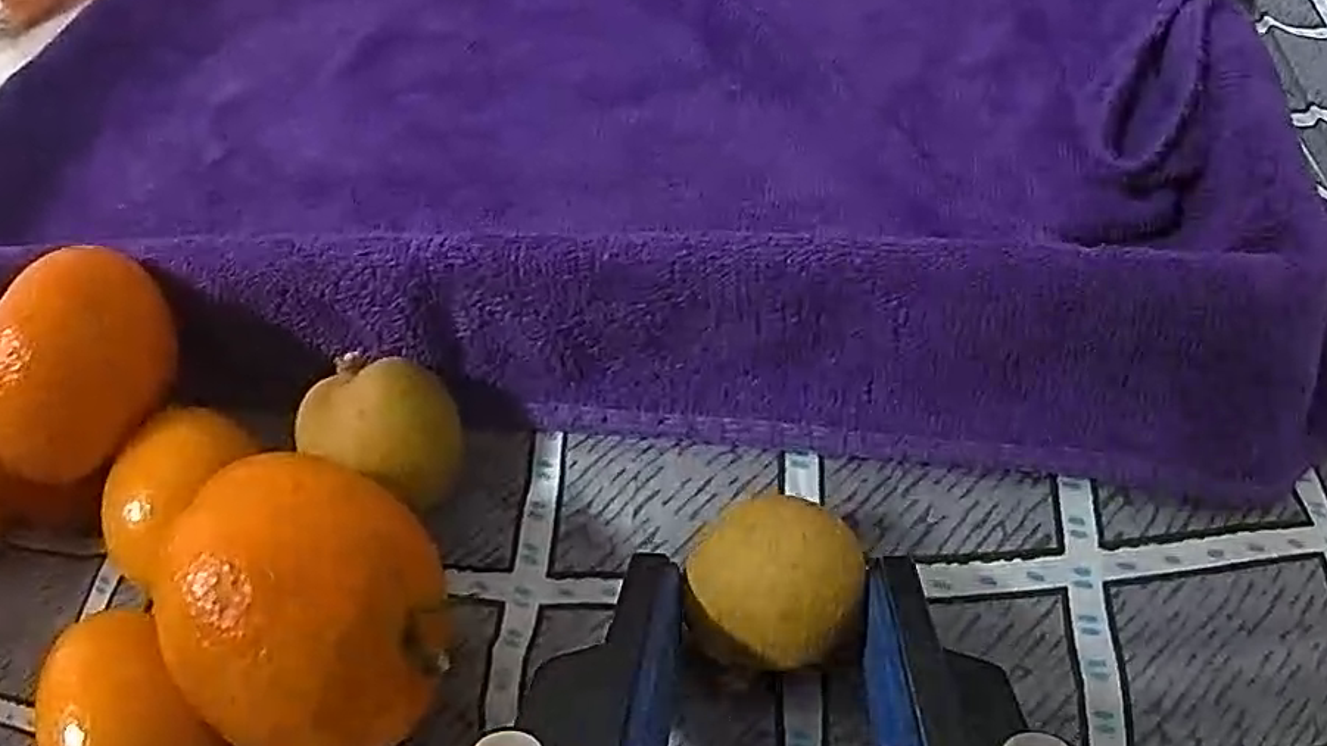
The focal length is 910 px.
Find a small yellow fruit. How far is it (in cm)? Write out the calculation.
Pixel: (778, 580)
Opposite edges: (685, 583), (865, 583)
Span in pixels = 865 − 685 = 180 px
Physical span ≈ 2.3 cm
Depth = focal length × physical span ÷ span in pixels = 910 × 2.3 ÷ 180 = 11.6 cm
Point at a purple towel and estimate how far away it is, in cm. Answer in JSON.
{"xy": [694, 118], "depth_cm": 19.6}
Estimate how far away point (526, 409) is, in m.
0.143
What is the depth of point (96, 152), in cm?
21.4
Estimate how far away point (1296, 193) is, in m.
0.127
